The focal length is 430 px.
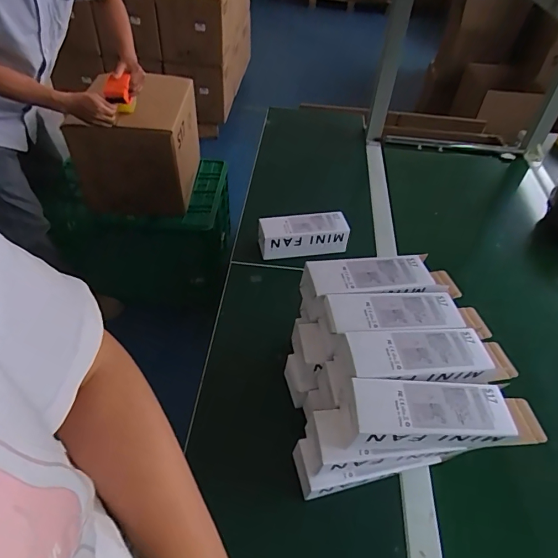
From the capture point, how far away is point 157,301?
1542mm

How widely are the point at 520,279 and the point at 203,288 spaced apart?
3.358ft

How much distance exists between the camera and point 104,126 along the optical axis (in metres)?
1.269

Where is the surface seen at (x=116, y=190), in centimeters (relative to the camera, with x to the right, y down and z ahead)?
(-53.4, -29.1, 141.3)

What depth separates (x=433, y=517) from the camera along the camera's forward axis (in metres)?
0.549

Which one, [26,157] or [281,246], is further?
[26,157]

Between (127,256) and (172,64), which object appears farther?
(172,64)

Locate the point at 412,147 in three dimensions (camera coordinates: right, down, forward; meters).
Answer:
(0.383, -0.377, 1.236)

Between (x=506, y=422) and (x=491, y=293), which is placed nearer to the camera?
(x=506, y=422)

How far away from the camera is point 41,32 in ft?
3.688

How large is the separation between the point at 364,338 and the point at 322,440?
0.426 ft

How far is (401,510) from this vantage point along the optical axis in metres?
0.552

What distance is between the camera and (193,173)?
1.607 meters

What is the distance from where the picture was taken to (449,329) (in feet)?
1.797

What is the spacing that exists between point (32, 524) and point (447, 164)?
50.82 inches

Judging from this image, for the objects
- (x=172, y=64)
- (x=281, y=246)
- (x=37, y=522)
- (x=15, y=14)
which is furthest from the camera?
(x=172, y=64)

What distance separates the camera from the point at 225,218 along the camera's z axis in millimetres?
1854

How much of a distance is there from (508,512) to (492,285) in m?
0.779

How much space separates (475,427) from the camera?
45.6 centimetres

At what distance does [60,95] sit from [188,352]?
0.864 meters

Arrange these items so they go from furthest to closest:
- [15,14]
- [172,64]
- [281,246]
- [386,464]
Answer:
1. [172,64]
2. [15,14]
3. [281,246]
4. [386,464]

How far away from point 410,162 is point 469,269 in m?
0.359

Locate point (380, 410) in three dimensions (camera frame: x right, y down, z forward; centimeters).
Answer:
(10.9, 14.0, 46.0)
